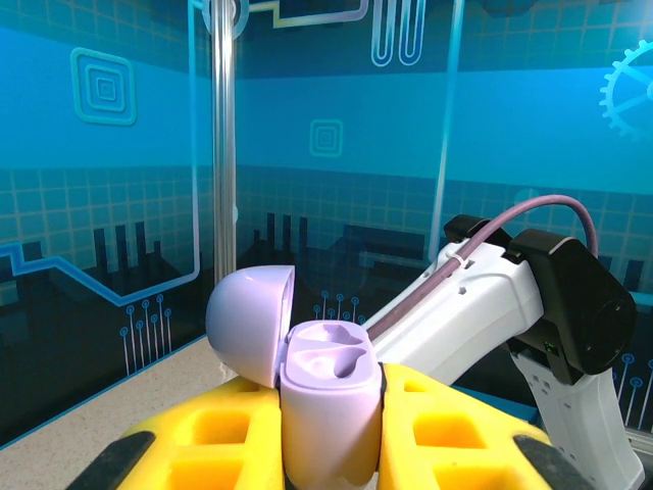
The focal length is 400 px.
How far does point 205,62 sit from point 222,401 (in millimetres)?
926

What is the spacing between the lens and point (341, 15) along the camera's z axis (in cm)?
75.9

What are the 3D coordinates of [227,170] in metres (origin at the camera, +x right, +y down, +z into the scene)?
(-0.232, -0.172, 0.929)

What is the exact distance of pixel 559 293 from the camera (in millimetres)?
233

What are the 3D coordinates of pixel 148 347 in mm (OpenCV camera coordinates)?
(-376, 218, 835)

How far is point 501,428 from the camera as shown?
0.208 ft

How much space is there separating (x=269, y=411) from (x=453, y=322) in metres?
0.182

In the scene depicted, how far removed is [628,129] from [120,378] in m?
0.996

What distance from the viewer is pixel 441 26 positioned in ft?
2.259

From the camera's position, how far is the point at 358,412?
70mm

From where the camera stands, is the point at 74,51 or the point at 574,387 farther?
the point at 74,51

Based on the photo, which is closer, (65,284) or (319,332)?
(319,332)

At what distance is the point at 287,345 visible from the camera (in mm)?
83

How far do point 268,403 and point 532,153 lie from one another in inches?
28.43

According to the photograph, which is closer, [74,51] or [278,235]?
[74,51]

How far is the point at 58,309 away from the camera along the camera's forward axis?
65.3 cm

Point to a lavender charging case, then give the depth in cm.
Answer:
[329, 402], 6.9 cm

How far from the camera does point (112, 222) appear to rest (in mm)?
721
